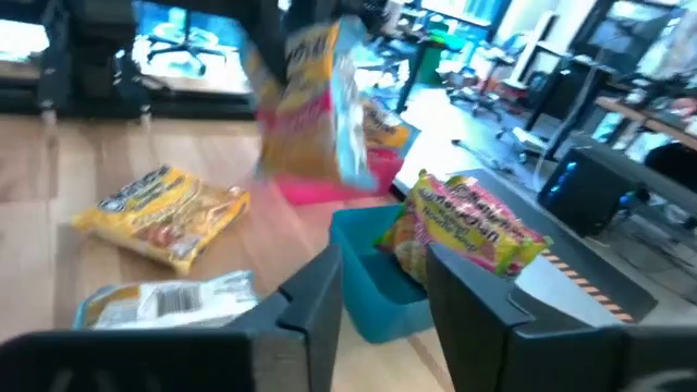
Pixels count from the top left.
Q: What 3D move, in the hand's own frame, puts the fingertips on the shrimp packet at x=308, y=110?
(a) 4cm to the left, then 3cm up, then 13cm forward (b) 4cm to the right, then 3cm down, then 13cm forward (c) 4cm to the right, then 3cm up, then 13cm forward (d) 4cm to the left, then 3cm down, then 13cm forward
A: a
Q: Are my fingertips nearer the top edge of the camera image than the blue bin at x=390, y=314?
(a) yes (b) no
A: a
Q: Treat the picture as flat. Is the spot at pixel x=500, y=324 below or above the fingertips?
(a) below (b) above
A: a
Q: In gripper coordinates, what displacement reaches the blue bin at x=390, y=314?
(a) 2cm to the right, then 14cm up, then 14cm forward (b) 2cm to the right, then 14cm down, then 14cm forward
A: b
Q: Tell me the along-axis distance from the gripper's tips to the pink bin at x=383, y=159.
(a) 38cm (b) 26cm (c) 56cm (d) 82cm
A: a
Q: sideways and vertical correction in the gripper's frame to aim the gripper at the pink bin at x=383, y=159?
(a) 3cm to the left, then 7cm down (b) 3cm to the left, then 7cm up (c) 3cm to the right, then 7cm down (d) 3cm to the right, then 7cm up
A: c
